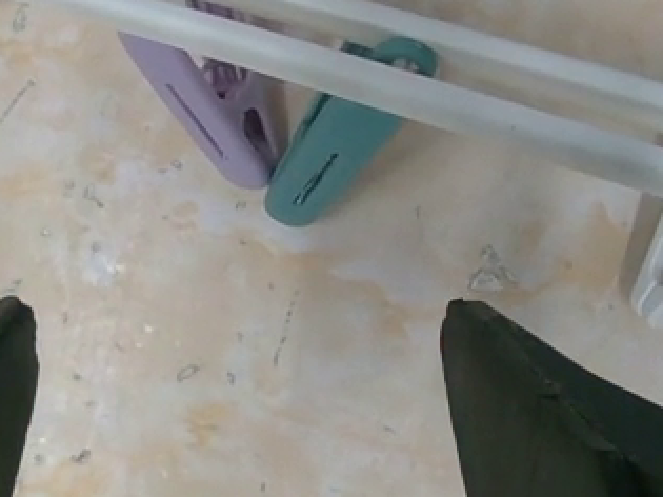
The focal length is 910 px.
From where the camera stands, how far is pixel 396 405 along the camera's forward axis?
0.788 ft

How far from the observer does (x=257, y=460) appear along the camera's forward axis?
0.25m

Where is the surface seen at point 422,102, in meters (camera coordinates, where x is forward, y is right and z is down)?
(0.172, 0.017, -0.028)

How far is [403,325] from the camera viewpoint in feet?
0.78

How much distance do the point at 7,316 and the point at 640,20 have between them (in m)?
0.16

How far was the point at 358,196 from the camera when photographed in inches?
9.42

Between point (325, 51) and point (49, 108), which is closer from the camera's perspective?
point (325, 51)

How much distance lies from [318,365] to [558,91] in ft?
0.34

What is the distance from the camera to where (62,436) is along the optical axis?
26.6 centimetres

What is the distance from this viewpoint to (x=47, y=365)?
0.27 meters

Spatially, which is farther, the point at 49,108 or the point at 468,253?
the point at 49,108

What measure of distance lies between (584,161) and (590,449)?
0.08 meters

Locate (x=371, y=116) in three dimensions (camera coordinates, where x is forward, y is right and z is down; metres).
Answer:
(0.194, 0.008, -0.028)

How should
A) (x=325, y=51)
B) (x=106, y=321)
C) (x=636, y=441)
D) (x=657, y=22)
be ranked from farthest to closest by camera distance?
(x=106, y=321), (x=657, y=22), (x=325, y=51), (x=636, y=441)

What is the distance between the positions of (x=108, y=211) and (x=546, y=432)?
18.1 centimetres

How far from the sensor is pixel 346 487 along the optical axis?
24.5 cm

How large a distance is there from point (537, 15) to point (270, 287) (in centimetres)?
9.8

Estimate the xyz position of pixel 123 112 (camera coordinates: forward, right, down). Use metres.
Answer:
(0.255, -0.060, -0.039)

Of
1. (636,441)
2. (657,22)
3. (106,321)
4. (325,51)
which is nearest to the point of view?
(636,441)

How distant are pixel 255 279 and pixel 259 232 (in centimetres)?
1.3

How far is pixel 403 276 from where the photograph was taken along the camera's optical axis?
0.780ft

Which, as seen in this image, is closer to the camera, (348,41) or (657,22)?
(348,41)

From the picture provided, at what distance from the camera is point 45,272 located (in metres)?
0.27
